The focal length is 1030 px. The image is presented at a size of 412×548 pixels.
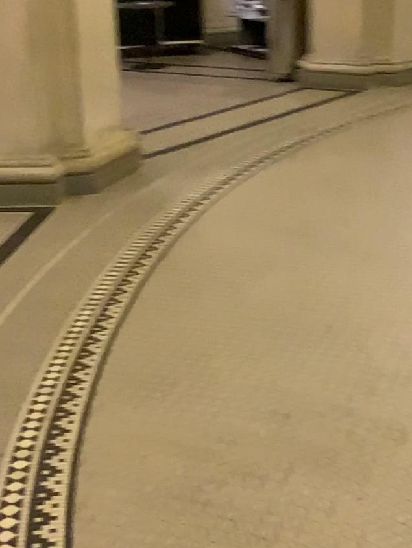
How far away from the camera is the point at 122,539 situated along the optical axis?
2.74m

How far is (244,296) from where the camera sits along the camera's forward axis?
442 cm

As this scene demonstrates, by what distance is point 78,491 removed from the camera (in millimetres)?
2981

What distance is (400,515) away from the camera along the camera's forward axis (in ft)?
9.14

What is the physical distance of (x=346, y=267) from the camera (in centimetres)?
473

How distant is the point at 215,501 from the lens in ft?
9.52

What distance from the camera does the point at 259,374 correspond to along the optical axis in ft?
12.1

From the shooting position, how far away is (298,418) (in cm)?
336
